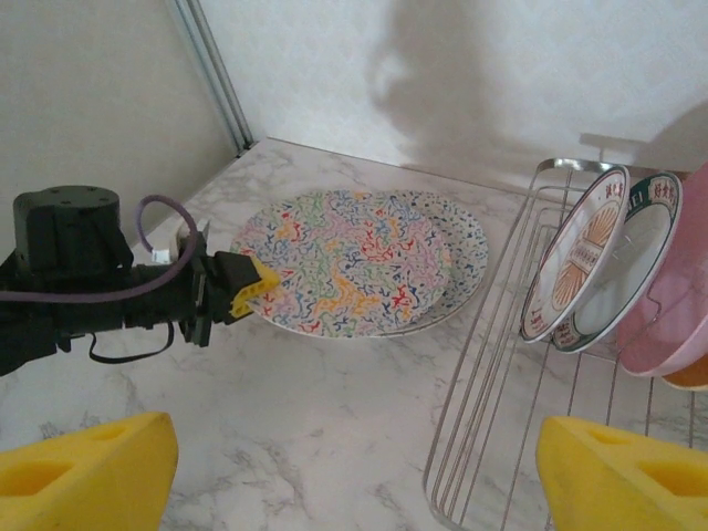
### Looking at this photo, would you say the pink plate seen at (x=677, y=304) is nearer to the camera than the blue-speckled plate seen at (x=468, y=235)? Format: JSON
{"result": true}

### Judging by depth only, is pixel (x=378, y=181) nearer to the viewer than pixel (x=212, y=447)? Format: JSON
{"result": false}

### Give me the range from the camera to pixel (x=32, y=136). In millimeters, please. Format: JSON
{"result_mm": 614}

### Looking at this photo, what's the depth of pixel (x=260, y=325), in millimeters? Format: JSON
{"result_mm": 552}

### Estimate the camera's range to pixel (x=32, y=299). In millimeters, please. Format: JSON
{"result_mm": 314}

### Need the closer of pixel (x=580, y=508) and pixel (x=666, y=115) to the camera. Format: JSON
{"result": "pixel (x=580, y=508)"}

